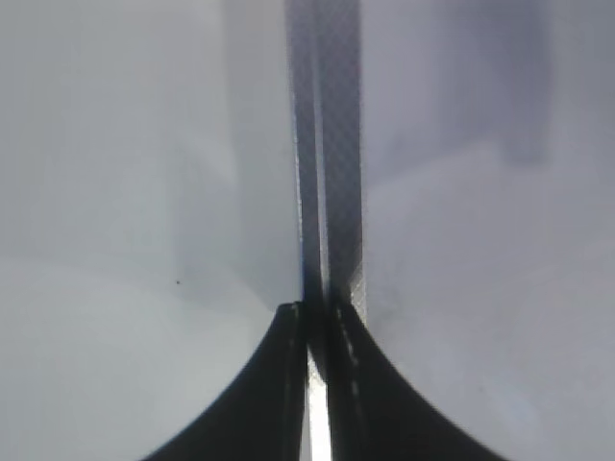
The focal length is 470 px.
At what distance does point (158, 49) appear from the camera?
107 millimetres

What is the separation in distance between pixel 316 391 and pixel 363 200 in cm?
5.5

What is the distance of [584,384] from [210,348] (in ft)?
0.323

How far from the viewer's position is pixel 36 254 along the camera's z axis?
118 millimetres

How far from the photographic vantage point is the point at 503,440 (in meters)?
0.128

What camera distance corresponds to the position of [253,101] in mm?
112

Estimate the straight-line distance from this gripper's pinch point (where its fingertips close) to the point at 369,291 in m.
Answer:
0.020

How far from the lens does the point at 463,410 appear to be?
12.7 cm

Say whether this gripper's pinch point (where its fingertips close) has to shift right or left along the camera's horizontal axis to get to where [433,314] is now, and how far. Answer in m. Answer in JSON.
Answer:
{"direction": "right", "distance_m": 0.030}

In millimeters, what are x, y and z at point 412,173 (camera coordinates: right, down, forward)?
(25, -10, 114)

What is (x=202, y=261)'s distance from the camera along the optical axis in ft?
0.390

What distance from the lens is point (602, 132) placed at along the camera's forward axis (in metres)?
0.111

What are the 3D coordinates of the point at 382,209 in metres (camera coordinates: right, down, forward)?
(0.019, -0.001, 0.116)

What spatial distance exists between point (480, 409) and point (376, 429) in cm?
7.2

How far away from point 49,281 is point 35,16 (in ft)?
0.205

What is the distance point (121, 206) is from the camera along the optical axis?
11.5 centimetres

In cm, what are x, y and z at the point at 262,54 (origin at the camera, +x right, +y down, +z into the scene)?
(-1.0, -3.7, 10.9)

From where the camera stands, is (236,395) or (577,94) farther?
(577,94)

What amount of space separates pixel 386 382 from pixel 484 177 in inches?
2.23

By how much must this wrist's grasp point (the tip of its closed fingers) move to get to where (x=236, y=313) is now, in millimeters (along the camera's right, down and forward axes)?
(-21, -10, 2)

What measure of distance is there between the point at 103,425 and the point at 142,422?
11mm

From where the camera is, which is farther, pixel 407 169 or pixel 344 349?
pixel 407 169

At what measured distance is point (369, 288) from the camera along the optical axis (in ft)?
0.396

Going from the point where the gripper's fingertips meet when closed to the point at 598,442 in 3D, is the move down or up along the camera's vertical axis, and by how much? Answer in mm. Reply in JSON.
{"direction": "down", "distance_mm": 26}

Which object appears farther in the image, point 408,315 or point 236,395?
point 408,315
